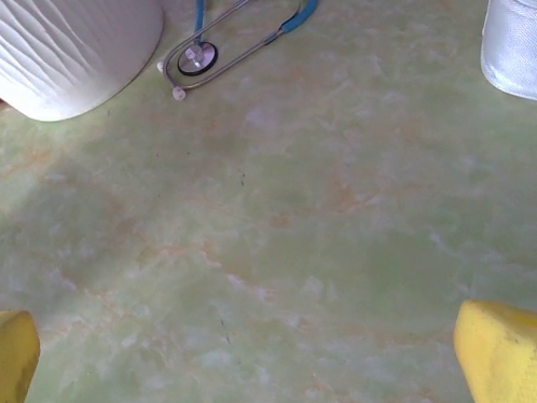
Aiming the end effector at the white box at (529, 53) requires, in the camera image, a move up.
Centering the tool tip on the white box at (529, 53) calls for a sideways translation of 19.0 centimetres right.
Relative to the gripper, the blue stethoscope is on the left.
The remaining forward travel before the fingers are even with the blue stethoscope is 37.6 centimetres.
